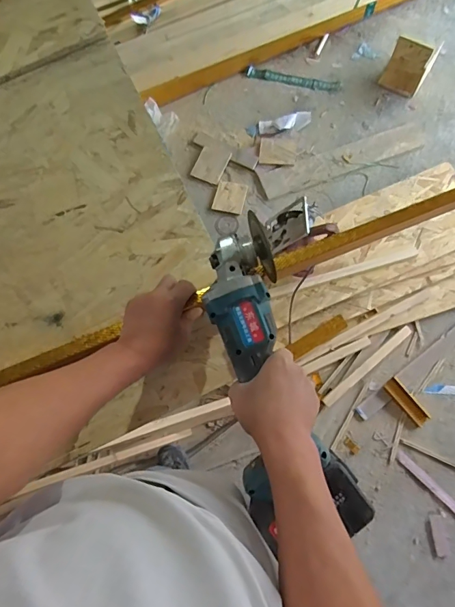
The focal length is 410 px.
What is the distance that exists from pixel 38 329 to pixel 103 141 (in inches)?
12.49

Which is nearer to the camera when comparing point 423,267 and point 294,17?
point 423,267

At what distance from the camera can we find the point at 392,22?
169.9 centimetres

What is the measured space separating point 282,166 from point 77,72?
95.8 centimetres

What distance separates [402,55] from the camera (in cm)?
155.5

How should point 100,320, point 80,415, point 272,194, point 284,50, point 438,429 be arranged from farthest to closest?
point 284,50
point 272,194
point 438,429
point 100,320
point 80,415

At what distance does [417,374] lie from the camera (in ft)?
4.319

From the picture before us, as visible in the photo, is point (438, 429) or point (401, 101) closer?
point (438, 429)

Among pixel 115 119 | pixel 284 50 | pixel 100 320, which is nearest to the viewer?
pixel 100 320

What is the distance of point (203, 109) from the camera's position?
5.364 ft

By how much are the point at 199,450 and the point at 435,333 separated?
85.5 cm

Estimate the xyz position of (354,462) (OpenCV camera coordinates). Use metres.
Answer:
(0.389, 0.487, 1.255)

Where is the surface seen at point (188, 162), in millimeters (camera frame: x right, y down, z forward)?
(-148, -530, 1538)

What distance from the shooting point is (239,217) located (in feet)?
4.974

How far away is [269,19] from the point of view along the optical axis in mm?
1507

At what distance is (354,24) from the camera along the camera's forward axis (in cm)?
173.1

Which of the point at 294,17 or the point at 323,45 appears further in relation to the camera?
the point at 323,45

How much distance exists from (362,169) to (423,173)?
0.216 meters

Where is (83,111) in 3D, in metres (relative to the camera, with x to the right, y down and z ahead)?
(-0.241, -0.320, 0.682)

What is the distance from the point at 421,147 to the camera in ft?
5.059

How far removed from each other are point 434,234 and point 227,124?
87.0 centimetres

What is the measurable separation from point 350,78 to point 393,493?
1533 millimetres

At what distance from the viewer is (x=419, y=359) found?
132.7 cm
